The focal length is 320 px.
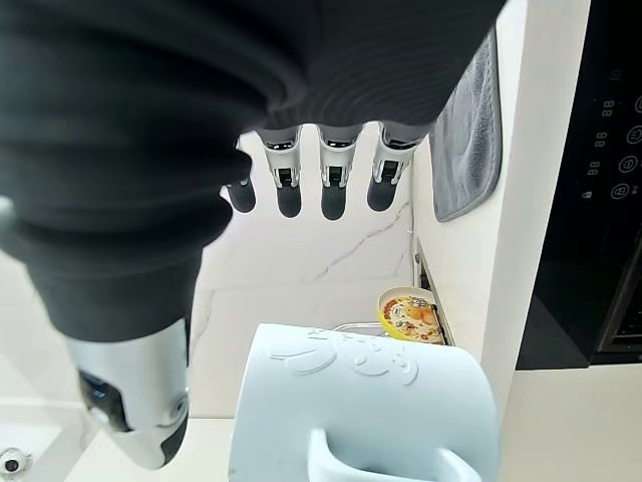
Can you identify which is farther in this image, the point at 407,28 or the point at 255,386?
the point at 255,386

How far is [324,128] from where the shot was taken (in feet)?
0.407

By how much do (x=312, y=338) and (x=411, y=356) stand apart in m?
0.031

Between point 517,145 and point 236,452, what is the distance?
0.291 meters

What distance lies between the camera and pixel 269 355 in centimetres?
10.1

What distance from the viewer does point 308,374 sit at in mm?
98

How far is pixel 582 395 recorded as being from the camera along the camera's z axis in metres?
0.432

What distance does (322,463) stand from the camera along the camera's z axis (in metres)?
0.084

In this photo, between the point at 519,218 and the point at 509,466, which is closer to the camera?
the point at 519,218

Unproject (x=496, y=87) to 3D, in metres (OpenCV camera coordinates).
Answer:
(0.161, -0.144, 0.266)

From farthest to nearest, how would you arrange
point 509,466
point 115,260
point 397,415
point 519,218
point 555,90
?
1. point 509,466
2. point 519,218
3. point 555,90
4. point 397,415
5. point 115,260

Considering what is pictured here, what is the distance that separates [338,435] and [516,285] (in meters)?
0.300

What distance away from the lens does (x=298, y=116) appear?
80 mm

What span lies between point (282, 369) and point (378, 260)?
0.889 m

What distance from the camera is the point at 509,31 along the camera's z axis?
237 mm

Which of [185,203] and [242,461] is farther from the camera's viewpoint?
[242,461]

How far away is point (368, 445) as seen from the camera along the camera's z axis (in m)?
0.096

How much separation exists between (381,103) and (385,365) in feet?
0.238

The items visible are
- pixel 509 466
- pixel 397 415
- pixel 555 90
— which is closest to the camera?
pixel 397 415

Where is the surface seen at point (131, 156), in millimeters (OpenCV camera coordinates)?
(-27, -16, 48)

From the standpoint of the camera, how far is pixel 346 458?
0.095 meters

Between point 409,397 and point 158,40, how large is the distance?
0.330 ft

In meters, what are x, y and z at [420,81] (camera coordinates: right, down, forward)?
(0.026, -0.040, 0.072)
